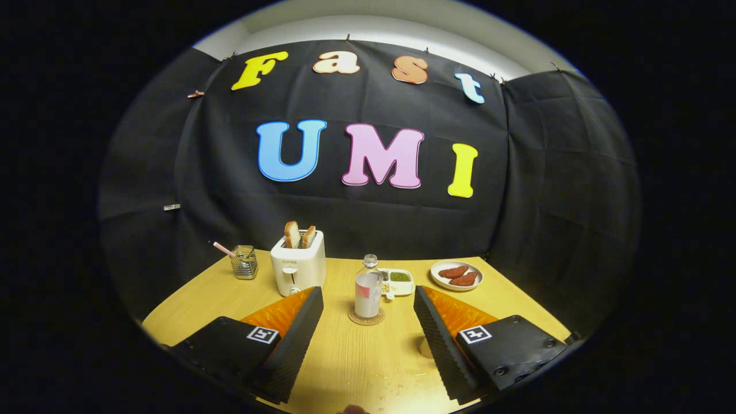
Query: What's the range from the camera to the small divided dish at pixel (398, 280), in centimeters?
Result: Somewhere near 56.9 centimeters.
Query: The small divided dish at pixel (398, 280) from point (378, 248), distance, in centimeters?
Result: Straight line: 29.2 centimeters.
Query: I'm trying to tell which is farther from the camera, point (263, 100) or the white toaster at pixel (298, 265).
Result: That's point (263, 100).
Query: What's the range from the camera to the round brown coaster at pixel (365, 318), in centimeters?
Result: Looks like 38.1 centimeters.
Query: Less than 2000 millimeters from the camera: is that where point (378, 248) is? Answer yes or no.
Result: yes
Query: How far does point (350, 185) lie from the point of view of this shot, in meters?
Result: About 0.765 meters from the camera.
